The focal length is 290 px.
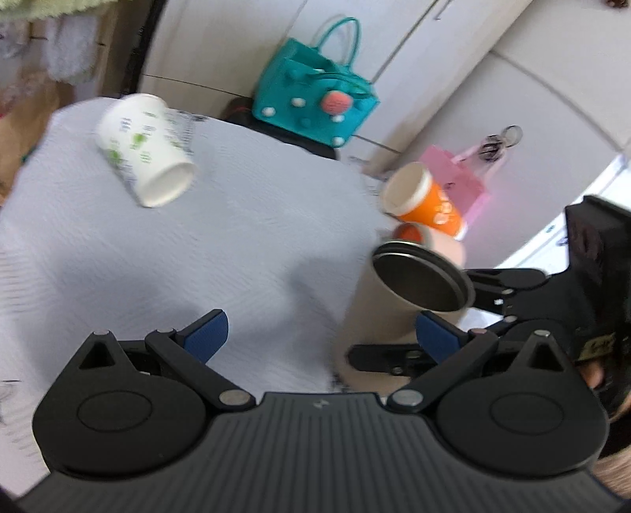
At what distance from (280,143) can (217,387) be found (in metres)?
0.364

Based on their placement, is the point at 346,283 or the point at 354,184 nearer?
the point at 346,283

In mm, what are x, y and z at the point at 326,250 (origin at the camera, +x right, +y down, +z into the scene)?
(7, 7, 303)

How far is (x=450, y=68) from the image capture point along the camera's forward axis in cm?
89.7

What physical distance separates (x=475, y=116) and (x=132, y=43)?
130.1 centimetres

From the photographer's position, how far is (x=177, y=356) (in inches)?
2.97

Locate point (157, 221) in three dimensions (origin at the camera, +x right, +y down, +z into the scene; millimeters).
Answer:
(-131, -18, 213)

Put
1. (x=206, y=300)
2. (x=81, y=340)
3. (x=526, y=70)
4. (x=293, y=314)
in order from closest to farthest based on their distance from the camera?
(x=81, y=340)
(x=206, y=300)
(x=293, y=314)
(x=526, y=70)

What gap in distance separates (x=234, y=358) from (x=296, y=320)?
0.064 m

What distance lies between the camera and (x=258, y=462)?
4.1cm

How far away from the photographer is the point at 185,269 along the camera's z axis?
0.672 feet

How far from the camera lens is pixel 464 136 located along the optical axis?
0.980 meters

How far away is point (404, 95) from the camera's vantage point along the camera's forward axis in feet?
3.180

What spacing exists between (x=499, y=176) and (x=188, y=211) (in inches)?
37.63

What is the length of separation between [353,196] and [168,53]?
685 mm

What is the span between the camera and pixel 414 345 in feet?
0.487

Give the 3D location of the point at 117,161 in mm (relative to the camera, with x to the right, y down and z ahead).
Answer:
(-162, -66, 188)

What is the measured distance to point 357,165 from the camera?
3.987 feet

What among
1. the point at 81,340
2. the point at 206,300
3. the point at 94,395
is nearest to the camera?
the point at 94,395

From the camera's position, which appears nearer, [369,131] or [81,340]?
[81,340]

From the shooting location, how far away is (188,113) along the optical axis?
310 millimetres

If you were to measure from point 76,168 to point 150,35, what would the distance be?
67.2 cm

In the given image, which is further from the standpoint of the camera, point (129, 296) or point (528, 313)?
point (129, 296)
